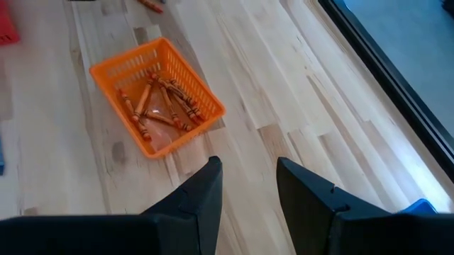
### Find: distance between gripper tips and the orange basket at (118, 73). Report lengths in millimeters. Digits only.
288

